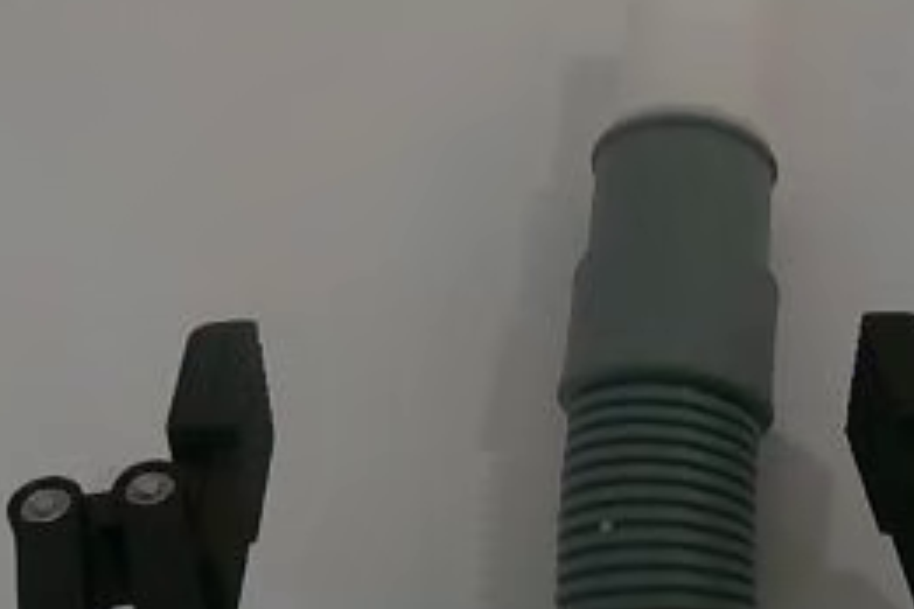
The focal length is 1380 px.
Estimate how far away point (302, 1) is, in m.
0.238
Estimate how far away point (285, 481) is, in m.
0.187
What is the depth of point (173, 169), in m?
0.222
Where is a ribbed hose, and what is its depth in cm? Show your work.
Position in the image: (656, 495)
Endpoints: (562, 377), (772, 386)
Span in pixels = √((772 − 562)² + (386 − 377)²) = 210 px
Real span ≈ 2.5 cm
Distance = focal length × real span ÷ span in pixels = 1380 × 2.5 ÷ 210 = 16.4 cm
